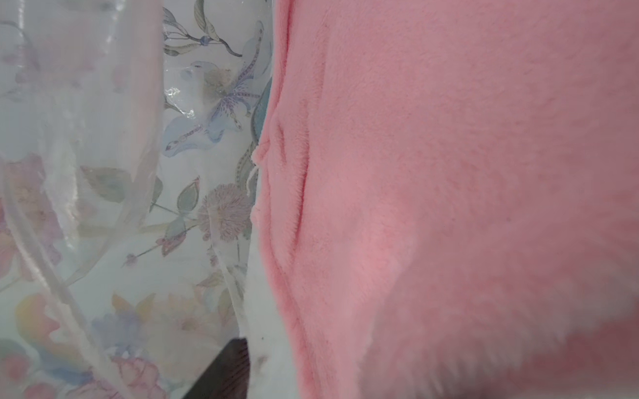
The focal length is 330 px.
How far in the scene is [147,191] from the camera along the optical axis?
1.629 ft

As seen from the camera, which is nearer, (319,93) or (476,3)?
(476,3)

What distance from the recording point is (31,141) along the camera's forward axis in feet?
1.464

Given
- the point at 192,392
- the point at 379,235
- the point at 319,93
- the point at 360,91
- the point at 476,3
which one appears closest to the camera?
the point at 192,392

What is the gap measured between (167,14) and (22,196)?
287mm

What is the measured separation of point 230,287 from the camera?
57.3cm

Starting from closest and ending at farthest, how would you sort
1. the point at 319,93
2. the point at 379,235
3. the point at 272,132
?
the point at 379,235, the point at 319,93, the point at 272,132

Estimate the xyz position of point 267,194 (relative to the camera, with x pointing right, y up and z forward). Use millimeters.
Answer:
(-43, 6, 282)

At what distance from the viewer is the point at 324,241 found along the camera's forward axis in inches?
8.26

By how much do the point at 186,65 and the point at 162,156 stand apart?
0.422ft

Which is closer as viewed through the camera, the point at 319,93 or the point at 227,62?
the point at 319,93

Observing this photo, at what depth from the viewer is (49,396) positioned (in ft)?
1.603

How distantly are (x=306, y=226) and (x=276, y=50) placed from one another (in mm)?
162

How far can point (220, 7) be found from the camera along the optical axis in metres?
0.480

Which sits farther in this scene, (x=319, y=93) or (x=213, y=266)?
(x=213, y=266)

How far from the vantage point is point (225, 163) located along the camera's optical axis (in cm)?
52.8

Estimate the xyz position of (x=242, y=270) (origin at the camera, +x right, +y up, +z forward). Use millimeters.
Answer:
(-129, -109, 573)

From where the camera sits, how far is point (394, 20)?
0.517ft

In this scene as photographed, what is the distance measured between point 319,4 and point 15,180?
438mm

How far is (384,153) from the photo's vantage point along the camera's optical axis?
0.512 feet

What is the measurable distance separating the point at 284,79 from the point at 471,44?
0.678 feet

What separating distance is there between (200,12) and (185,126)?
0.510ft

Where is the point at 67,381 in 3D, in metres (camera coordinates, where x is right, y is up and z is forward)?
(-0.346, -0.232, 0.495)
